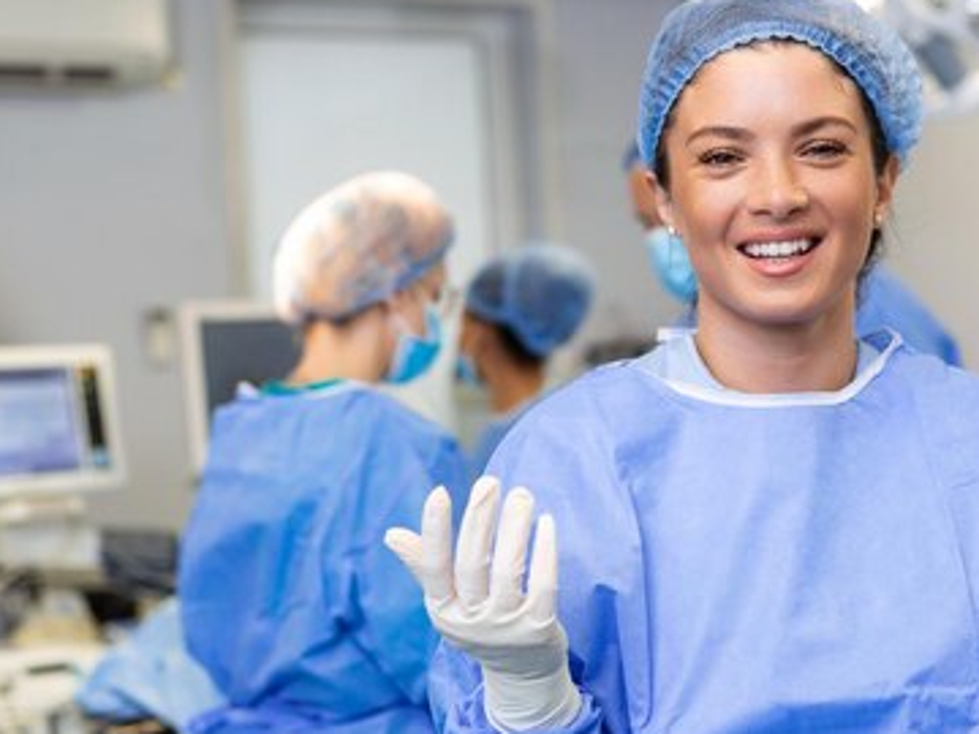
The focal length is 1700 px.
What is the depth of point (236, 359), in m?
3.88
